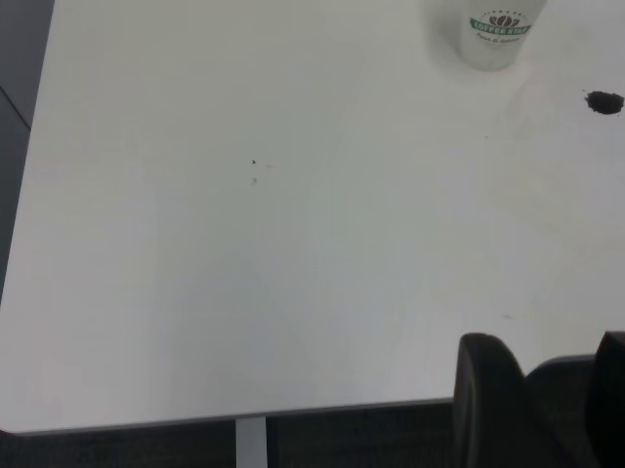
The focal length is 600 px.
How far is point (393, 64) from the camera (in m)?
0.618
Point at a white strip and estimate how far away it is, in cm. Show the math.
Pixel: (250, 429)
Endpoints: (236, 442), (266, 442)
Apparent span = 266 - 236 = 30 px
True span ≈ 5.7 cm
Depth = focal length * true span / apparent span = 600 * 5.7 / 30 = 114.0 cm
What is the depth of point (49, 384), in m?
0.471
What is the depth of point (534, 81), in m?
0.604
